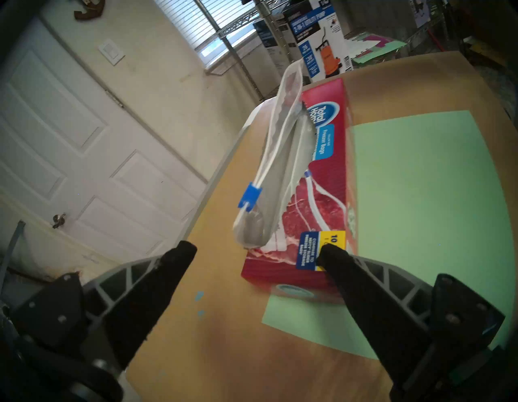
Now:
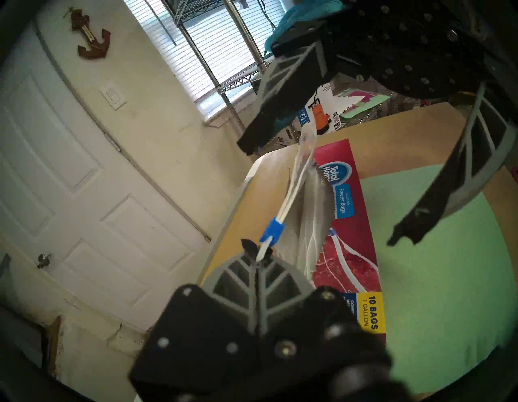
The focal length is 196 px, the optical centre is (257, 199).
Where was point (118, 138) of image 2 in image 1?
[119, 93]
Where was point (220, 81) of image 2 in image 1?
[221, 26]
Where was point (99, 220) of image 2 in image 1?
[109, 176]
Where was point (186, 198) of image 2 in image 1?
[191, 151]
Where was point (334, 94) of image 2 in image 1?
[348, 37]
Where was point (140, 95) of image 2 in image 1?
[138, 47]
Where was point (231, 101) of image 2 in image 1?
[234, 45]
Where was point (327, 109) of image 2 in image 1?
[337, 52]
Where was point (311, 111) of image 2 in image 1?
[319, 54]
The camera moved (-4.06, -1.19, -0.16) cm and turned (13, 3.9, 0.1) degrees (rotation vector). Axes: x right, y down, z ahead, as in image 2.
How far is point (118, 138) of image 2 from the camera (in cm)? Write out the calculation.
Match in image 1: (119, 93)
Lens distortion: too large to triangulate
Depth by eye ≈ 83.2 cm
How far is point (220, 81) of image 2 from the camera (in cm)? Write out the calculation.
Match in image 1: (221, 26)
Lens distortion: too large to triangulate
Depth by eye ≈ 104.8 cm
